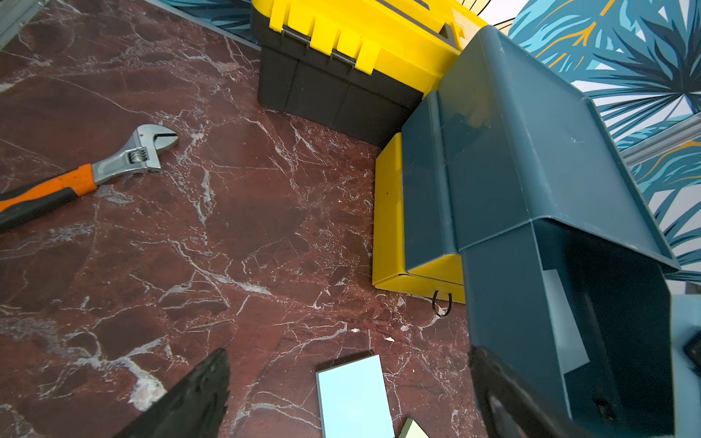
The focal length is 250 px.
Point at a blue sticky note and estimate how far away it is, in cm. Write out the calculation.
Location: (354, 406)
Edges: (319, 408), (387, 396)
Size in the image = √((387 − 319)² + (408 − 396)²) = 69 px
Real size ≈ 7.8 cm
Distance = focal length × real size ÷ size in the image = 250 × 7.8 ÷ 69 = 28.3 cm
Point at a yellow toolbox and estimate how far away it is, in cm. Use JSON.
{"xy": [420, 281], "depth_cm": 29.7}
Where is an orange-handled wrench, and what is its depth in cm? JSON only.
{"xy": [59, 184], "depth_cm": 22.7}
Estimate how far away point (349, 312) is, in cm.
31.0
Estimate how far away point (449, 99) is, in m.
0.272
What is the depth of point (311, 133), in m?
0.393
